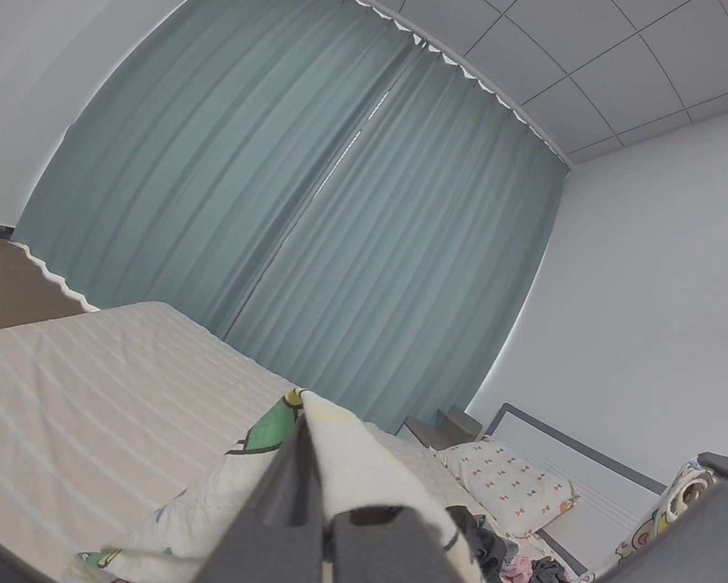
Between point [503, 281] and point [134, 282], the one more in the foreground is point [134, 282].
The actual distance between point [135, 222] and point [227, 122] is close to 3 feet.
Measured from the camera, point [135, 222] is 4 feet away.
Point [400, 242] appears at a camera distance of 6 feet.
Seen from the camera, point [402, 235] lies at a depth of 6 feet.
The distance separating point [294, 330] and point [134, 282] is roughly 3 feet.
